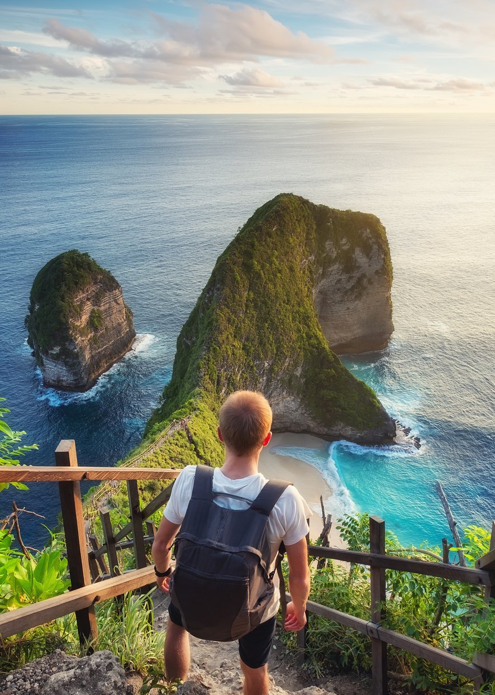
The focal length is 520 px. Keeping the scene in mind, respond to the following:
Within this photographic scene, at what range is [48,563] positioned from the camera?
10.4ft

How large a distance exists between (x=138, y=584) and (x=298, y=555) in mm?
1602

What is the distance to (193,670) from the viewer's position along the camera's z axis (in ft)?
11.3

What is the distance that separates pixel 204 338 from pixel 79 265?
56.2 ft

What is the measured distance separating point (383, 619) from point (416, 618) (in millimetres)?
253

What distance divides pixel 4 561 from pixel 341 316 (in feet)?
154

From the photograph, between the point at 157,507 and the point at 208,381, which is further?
the point at 208,381

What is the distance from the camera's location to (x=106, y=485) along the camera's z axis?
76.0 feet

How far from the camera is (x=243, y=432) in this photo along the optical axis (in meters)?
2.56

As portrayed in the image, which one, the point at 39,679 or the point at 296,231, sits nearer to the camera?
the point at 39,679

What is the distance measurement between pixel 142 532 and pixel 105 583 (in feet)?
4.31

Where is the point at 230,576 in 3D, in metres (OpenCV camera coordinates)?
(-0.08, 1.02, 2.28)

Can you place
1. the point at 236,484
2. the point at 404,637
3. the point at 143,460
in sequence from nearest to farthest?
1. the point at 236,484
2. the point at 404,637
3. the point at 143,460

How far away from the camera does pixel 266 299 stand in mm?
37387

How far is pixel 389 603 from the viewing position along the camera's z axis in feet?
14.0

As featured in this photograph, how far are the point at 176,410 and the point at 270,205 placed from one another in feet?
63.2

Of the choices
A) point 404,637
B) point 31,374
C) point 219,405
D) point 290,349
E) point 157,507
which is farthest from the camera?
point 31,374

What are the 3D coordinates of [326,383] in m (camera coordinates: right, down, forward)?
(5.67, 2.60, 37.46)

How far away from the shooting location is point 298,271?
4128cm

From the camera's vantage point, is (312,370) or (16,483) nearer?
(16,483)

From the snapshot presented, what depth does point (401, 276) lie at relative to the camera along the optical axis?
7424cm

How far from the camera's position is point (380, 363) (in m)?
48.4

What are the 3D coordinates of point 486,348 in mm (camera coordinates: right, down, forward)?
(23044, 146, 50572)
